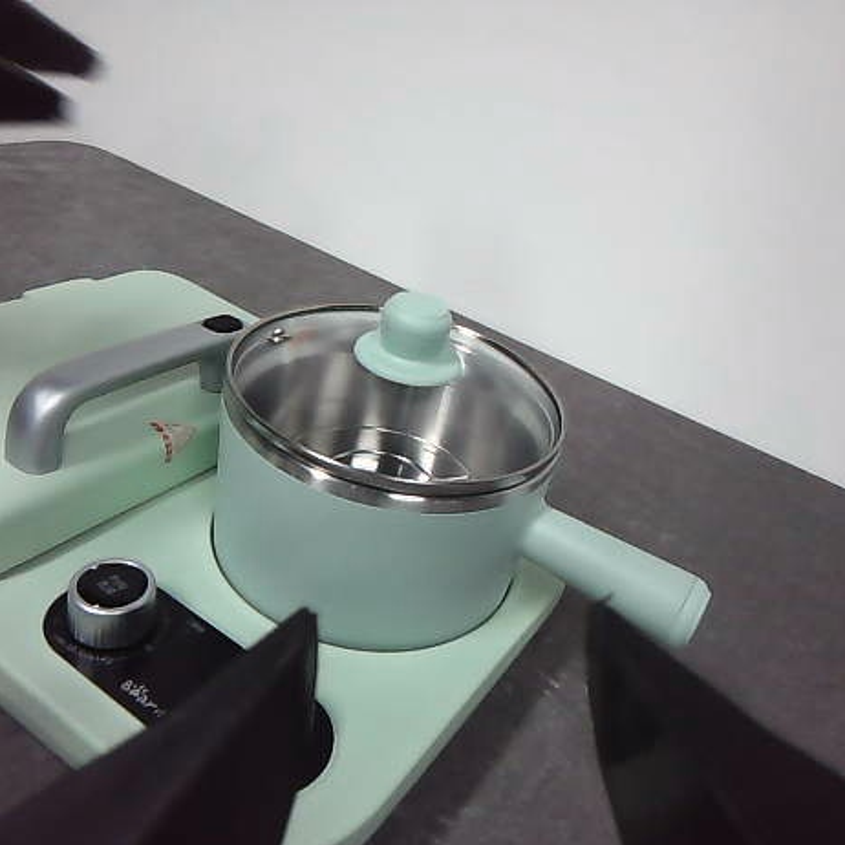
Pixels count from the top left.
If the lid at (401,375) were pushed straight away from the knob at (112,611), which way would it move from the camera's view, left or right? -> right
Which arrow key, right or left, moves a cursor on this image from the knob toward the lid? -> right
